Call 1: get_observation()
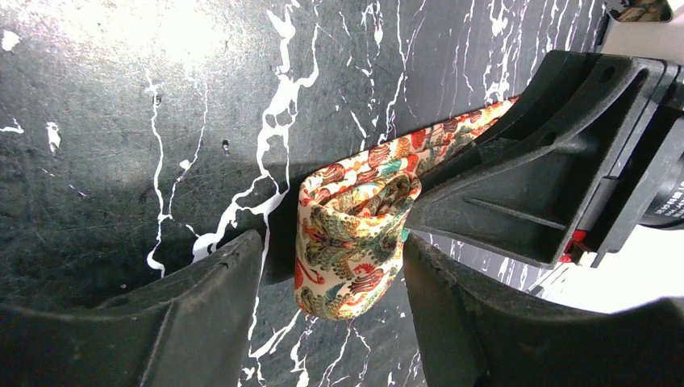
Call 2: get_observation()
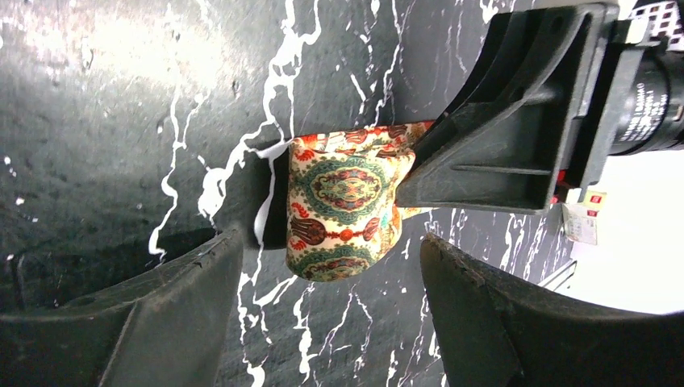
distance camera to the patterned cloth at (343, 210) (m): 0.157
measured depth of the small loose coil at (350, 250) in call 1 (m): 0.138
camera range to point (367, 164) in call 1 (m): 0.183
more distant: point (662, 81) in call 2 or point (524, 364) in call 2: point (662, 81) in call 2
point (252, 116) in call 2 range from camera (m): 0.151
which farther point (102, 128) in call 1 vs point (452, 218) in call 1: point (452, 218) in call 1
